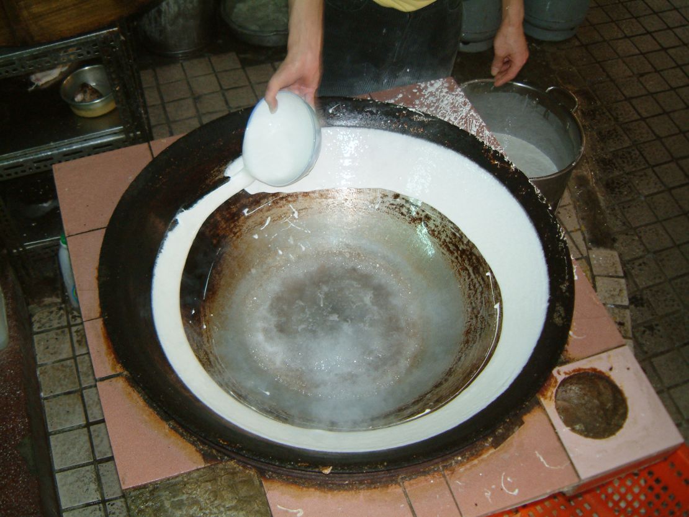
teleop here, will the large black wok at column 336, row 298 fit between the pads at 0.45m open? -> no
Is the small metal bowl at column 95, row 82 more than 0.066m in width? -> yes
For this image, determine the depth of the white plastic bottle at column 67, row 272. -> about 1.87m
